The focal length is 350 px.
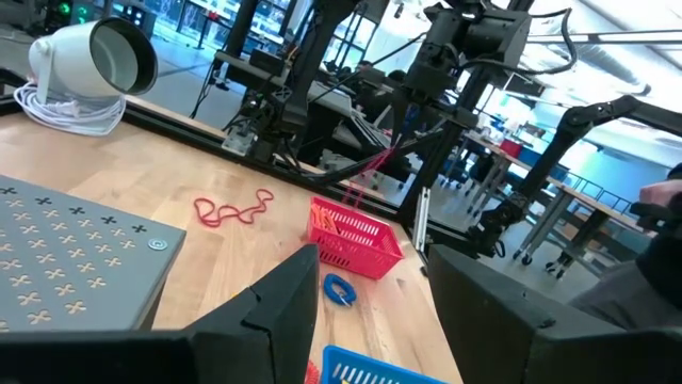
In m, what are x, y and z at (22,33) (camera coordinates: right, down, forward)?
(-3.342, -1.694, 3.571)

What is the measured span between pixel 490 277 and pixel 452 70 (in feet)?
1.47

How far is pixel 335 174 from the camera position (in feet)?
2.53

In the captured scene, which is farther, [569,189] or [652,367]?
[569,189]

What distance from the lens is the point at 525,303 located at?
0.07 m

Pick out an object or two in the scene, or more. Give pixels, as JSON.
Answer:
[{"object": "thin red rubber band", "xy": [372, 171]}]

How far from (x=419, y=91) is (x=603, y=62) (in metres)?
4.42

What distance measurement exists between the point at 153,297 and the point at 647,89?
16.462 ft

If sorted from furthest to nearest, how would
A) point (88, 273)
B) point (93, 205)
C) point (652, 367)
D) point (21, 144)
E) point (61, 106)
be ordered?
point (61, 106), point (21, 144), point (93, 205), point (88, 273), point (652, 367)

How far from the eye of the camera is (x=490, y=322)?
7.0 cm

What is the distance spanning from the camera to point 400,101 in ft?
1.63

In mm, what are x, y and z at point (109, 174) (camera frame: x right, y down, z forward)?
(-330, -31, 482)

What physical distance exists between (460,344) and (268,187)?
0.63m

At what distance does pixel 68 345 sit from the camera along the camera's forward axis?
0.03 m

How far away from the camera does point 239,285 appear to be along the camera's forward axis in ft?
1.30

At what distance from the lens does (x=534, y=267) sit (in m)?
3.69

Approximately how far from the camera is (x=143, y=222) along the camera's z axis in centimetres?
20.2
